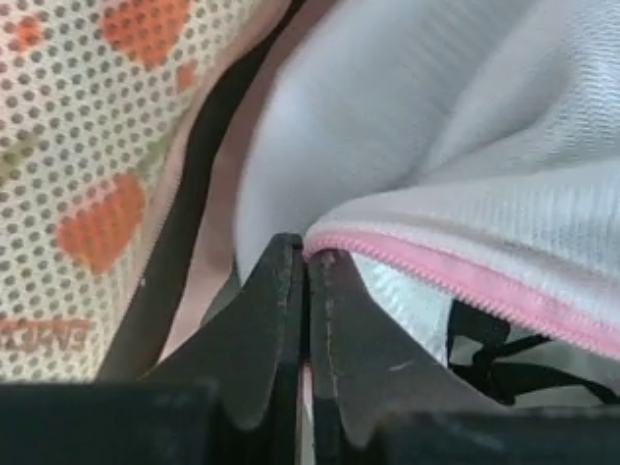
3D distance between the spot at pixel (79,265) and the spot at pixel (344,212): 6 centimetres
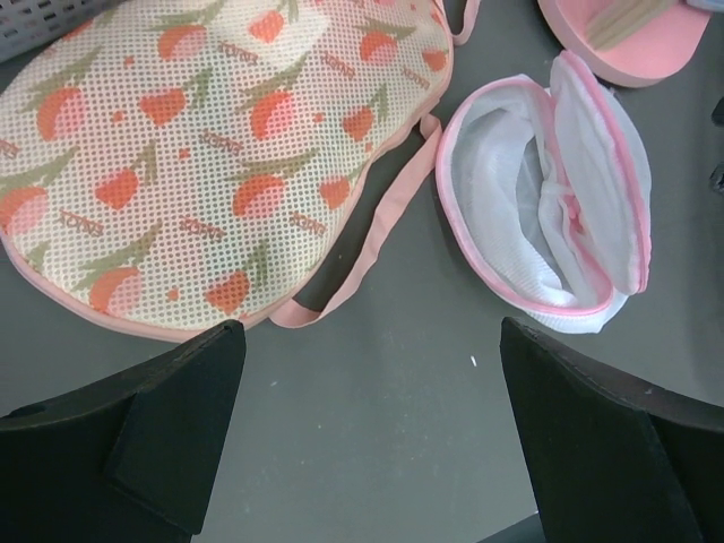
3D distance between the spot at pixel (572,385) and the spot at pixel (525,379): 3 centimetres
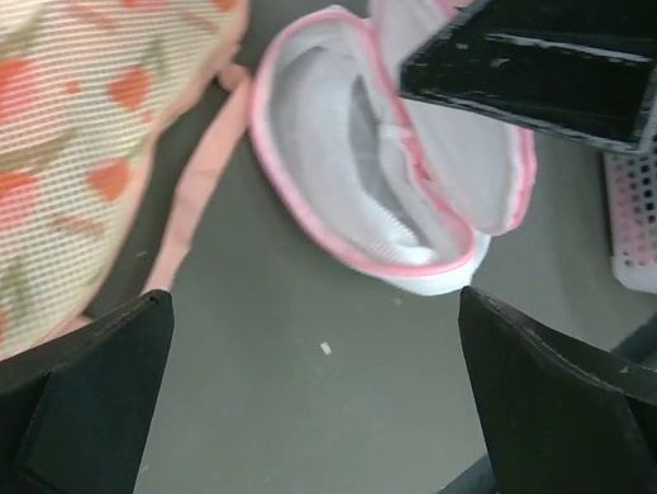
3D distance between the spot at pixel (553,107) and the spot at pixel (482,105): 2 centimetres
